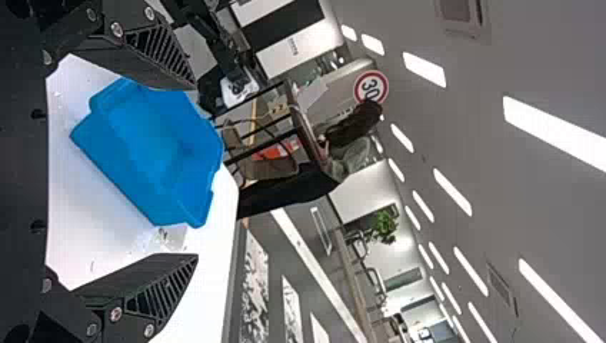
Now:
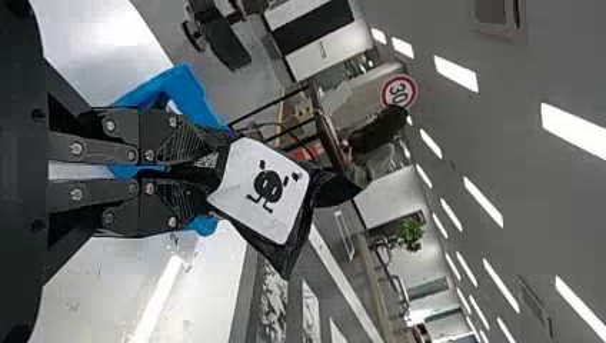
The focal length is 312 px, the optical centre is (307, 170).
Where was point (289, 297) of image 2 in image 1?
[270, 294]
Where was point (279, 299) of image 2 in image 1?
[260, 296]
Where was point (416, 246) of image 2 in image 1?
[391, 239]
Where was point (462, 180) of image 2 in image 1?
[432, 173]
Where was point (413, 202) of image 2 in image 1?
[387, 195]
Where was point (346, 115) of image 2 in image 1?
[321, 110]
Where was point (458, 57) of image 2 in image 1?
[426, 54]
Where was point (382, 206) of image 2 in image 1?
[357, 201]
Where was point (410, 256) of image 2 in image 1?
[385, 249]
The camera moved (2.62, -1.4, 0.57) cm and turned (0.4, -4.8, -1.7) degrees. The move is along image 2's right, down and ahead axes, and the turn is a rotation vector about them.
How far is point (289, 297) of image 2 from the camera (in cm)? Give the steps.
Match in image 1: (270, 294)
Lens distortion: small
Corrected for the turn = (270, 294) rotated by (-0.4, 4.8, 1.7) degrees = (293, 295)
Disparity in x = 293 - 289 = 4 px, too small to triangulate
Estimated depth ≈ 274.7 cm
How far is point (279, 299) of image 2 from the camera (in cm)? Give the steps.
Match in image 1: (260, 296)
Lens distortion: small
Corrected for the turn = (260, 296) rotated by (-0.4, 4.8, 1.7) degrees = (283, 296)
Disparity in x = 283 - 279 = 4 px, too small to triangulate
Estimated depth ≈ 256.4 cm
